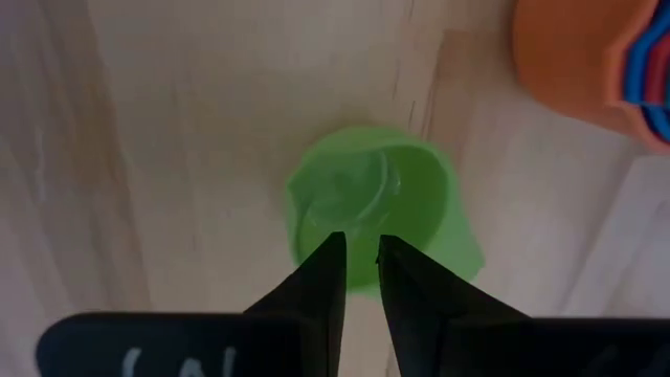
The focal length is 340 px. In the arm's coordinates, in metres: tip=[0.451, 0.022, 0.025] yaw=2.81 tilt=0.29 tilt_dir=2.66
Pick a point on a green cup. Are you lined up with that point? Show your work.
Green cup: at (373, 183)
Spot straight below the gripper: (342, 214)
Error right in the image ≈ 0.012 m
Error up in the image ≈ 0.012 m
Image right, in the arm's axes = (cos(yaw), sin(yaw)) = (cos(2.81), sin(2.81)) = (-0.946, 0.326)
Image up, in the arm's axes = (-sin(yaw), cos(yaw)) = (-0.326, -0.946)
Move = error right × image right + error up × image up = 0.012 × (-0.946, 0.326) + 0.012 × (-0.326, -0.946) = (-0.015, -0.007) m
Target = tip + move = (0.451, 0.022) + (-0.015, -0.007) = (0.436, 0.015) m
Distance to move = √((-0.015)² + (-0.007)²) = 0.017 m
Lined up (within 0.02 m)? 0.017 < 0.02, so yes
